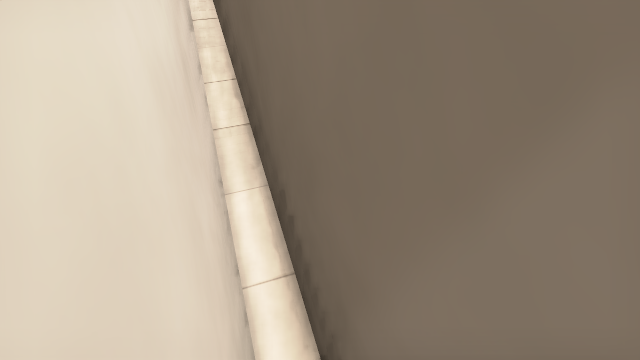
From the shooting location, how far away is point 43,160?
9.1cm

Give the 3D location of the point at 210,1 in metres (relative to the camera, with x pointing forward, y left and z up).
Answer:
(1.966, 0.669, 1.091)

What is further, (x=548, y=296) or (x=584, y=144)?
(x=548, y=296)

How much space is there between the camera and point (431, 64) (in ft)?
0.452

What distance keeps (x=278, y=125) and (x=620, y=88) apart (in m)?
0.527

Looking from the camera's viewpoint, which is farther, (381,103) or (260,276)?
(260,276)

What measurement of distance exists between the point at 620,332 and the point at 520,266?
0.103ft

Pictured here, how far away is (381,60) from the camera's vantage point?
178 millimetres

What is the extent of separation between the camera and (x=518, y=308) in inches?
4.75

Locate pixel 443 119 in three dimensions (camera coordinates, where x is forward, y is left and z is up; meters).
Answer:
(0.138, -0.053, 0.026)

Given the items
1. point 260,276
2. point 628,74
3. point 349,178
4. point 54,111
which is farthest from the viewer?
point 260,276

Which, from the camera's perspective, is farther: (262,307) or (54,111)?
(262,307)

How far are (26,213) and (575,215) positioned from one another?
14.6cm

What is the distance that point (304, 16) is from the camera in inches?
11.52

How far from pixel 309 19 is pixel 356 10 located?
3.97 inches

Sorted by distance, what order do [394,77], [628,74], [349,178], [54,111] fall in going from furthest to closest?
1. [349,178]
2. [394,77]
3. [54,111]
4. [628,74]

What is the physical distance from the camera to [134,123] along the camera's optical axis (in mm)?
191

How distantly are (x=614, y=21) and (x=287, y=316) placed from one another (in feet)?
2.683

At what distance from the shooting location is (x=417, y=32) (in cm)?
14.2

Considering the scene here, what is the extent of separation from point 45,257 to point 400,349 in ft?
0.774

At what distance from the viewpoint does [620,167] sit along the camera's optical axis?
79mm

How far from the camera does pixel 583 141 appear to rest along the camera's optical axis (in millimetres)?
85

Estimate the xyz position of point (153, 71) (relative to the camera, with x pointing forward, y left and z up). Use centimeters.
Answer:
(28.8, 14.9, 9.7)
